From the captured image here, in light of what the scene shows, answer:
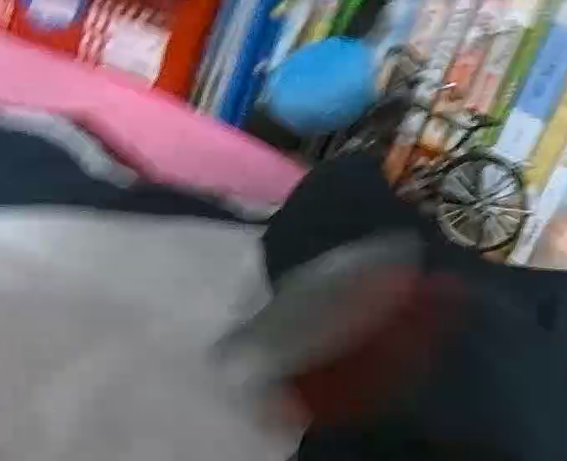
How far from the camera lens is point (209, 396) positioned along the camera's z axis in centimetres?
18.7

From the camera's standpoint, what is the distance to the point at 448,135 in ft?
1.422

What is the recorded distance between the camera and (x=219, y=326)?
22.0 centimetres

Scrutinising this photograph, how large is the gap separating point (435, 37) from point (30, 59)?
1.056 feet

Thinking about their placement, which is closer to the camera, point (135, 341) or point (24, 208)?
point (135, 341)

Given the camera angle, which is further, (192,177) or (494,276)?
(192,177)

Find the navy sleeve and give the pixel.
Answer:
(504,386)

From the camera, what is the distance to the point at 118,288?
0.223m

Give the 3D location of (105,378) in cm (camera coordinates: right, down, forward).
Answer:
(-5.4, 4.2, 18.0)

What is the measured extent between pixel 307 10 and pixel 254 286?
0.268 metres

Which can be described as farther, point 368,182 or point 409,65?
point 409,65

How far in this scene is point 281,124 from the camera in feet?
1.492

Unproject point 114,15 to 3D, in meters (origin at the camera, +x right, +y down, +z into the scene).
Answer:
(-0.141, -0.183, 0.494)

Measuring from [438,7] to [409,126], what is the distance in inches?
3.57

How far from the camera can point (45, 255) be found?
22.7 cm

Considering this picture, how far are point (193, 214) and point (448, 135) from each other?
225 mm

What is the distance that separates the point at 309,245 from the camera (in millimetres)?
264

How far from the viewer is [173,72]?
478mm
